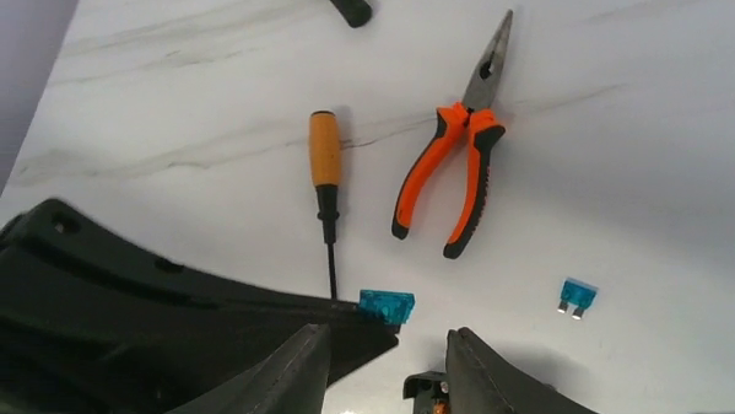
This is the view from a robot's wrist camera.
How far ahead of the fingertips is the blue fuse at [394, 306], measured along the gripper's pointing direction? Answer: 21 millimetres
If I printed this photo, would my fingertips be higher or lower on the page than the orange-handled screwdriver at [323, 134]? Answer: lower
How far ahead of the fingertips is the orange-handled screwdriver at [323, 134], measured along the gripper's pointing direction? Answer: 225 millimetres
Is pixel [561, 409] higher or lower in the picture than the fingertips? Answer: lower
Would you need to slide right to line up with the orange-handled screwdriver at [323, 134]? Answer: no
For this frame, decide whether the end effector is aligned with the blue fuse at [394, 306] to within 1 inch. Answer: yes
